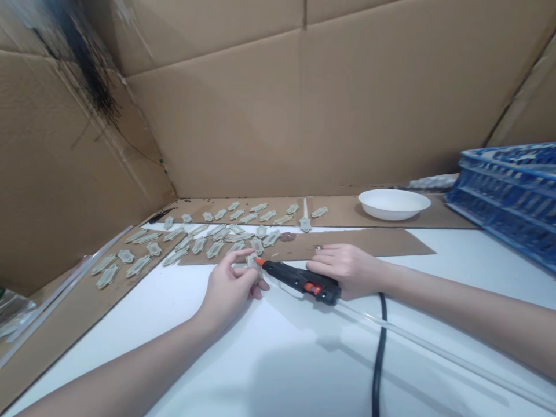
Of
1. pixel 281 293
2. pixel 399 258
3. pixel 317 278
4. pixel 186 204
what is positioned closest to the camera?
pixel 317 278

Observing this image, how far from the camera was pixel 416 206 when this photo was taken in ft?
1.310

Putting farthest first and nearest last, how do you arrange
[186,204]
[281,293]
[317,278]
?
[186,204], [281,293], [317,278]

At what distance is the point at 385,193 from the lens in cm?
43.4

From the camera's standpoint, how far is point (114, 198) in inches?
15.27

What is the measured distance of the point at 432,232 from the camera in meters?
0.388

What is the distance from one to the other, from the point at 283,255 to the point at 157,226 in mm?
354

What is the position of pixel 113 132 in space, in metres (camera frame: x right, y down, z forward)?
(-0.377, -0.233, 0.364)

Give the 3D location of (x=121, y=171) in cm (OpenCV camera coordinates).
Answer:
(-38.7, -12.3, 39.6)

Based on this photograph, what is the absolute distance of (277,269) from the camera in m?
0.246

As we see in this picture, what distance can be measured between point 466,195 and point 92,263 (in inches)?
29.99

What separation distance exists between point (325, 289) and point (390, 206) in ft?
0.916

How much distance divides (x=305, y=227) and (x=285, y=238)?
0.203 feet

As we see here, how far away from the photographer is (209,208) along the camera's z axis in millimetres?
520

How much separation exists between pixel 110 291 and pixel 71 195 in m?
0.260

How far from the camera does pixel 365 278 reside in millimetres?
232

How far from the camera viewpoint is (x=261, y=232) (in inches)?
15.86

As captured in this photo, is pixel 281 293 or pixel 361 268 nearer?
pixel 361 268

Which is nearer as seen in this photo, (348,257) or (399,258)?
(348,257)

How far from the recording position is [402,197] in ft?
1.371

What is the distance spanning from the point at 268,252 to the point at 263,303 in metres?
0.109

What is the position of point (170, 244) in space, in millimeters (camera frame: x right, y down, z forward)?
(-239, 105, 372)
